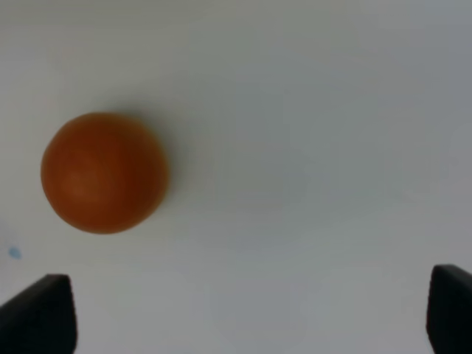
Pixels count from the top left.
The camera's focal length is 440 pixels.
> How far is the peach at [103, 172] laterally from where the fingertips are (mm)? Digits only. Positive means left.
71
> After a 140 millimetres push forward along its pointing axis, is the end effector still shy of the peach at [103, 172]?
no
